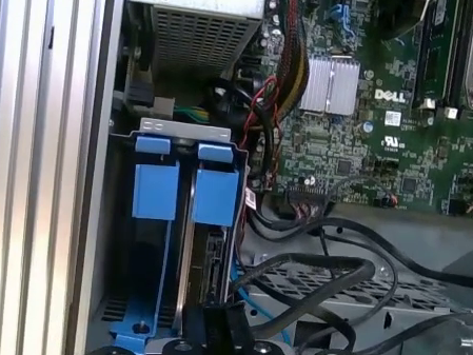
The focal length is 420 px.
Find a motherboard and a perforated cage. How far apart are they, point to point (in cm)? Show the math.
Motherboard: pixel (419, 144), depth: about 34.7 cm
Perforated cage: pixel (197, 42), depth: about 23.3 cm
Difference across the image: about 19.6 cm
Depth difference = 34.7 - 23.3 = 11.4 cm
Straight-line distance = sqrt(difference across the image^2 + depth difference^2) = sqrt(19.6^2 + 11.4^2) = 22.7 cm
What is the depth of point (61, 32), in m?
0.348
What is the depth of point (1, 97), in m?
0.345
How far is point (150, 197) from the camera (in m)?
0.201
